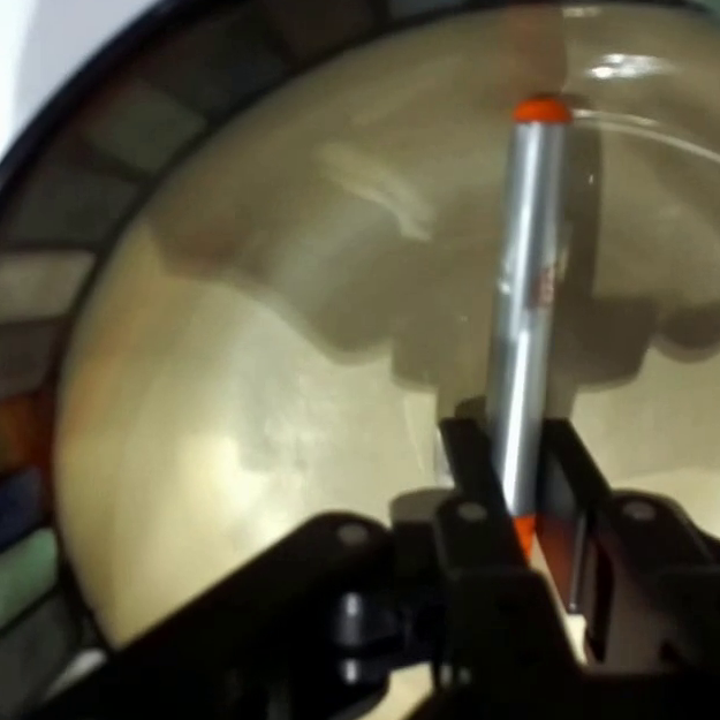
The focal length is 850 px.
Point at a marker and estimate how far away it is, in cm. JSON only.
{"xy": [525, 266], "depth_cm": 15.0}
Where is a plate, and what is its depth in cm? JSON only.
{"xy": [5, 351], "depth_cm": 12.4}
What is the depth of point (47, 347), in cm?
13.3
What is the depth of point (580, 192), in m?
0.157
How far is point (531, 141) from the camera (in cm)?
14.4
